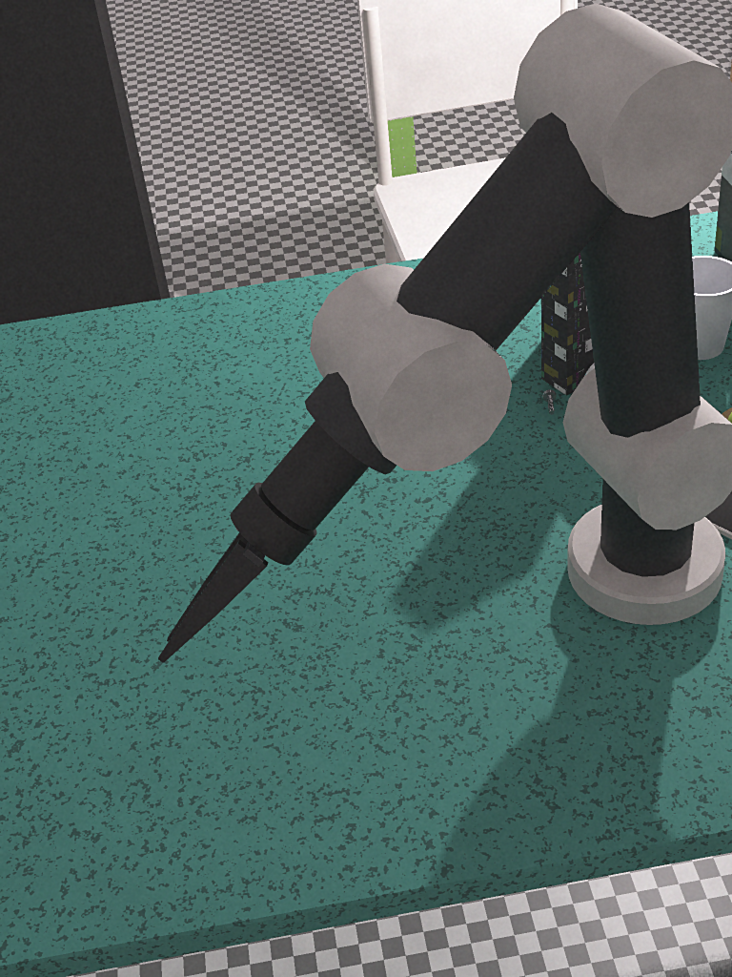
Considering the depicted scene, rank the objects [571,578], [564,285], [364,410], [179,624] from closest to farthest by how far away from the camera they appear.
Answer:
[364,410] → [179,624] → [571,578] → [564,285]

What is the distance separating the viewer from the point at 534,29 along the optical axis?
2.569m

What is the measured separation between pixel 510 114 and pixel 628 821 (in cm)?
317.1

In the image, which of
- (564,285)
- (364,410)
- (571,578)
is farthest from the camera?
(564,285)

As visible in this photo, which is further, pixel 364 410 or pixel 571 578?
pixel 571 578

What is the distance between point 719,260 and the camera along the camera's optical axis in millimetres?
1478

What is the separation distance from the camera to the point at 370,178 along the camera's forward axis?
12.112 feet

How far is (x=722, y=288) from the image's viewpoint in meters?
1.489

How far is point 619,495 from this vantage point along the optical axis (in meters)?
1.157

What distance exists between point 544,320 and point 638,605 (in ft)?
1.255

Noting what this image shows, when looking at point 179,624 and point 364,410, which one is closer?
point 364,410

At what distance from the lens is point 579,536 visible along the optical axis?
124.8 centimetres

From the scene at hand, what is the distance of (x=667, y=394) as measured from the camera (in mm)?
1062

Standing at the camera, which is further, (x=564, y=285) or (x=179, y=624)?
(x=564, y=285)

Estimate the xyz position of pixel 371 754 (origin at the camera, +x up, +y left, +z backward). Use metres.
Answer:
(-0.223, -0.004, -1.123)

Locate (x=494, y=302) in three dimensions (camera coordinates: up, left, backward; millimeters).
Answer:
(130, -90, -933)

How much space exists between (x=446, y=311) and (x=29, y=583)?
587 millimetres

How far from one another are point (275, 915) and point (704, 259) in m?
0.867

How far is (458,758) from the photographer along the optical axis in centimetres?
111.2

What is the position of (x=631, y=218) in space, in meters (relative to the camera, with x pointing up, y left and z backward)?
(0.191, -0.188, -0.946)

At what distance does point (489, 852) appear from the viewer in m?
1.041

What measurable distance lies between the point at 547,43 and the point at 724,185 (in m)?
0.727

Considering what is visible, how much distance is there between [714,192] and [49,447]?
246.7 centimetres
